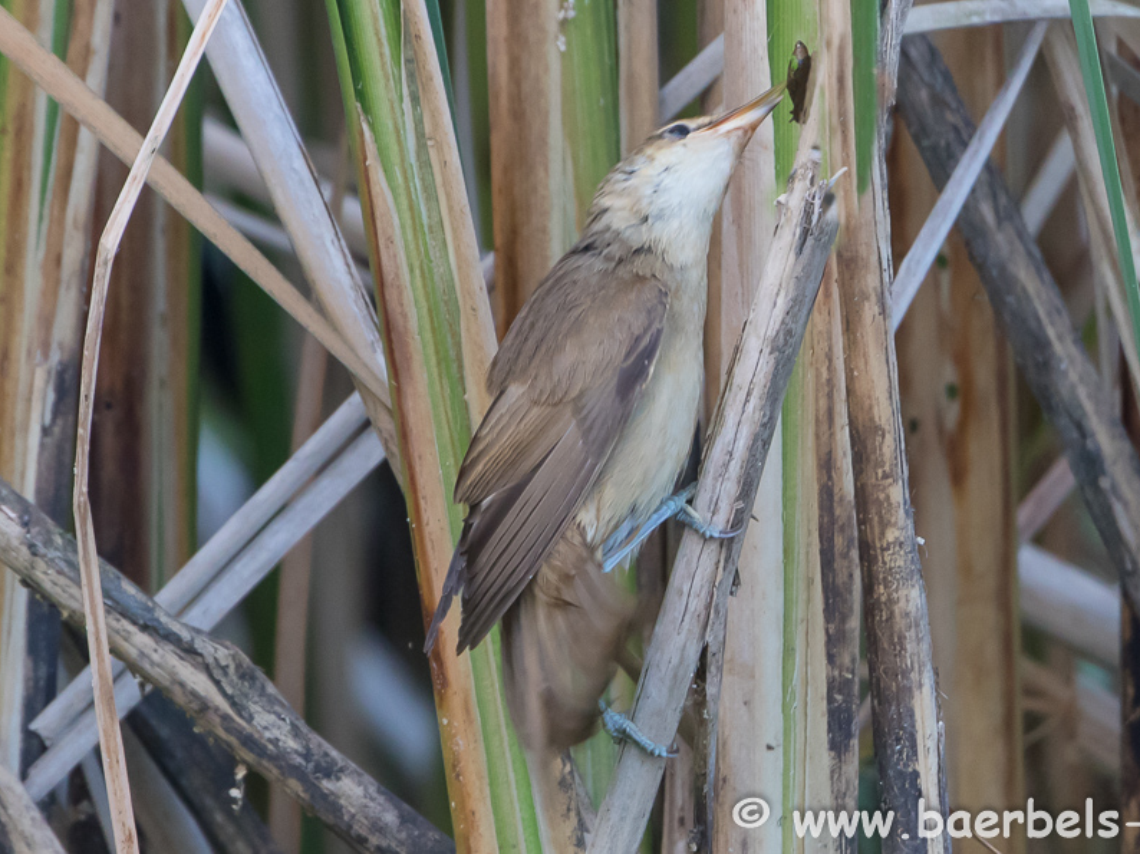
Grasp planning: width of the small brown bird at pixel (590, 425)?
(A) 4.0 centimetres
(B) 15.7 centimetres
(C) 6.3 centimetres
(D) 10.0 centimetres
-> (A)
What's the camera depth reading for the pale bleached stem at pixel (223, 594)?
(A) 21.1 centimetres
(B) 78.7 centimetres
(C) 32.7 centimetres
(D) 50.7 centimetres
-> (C)
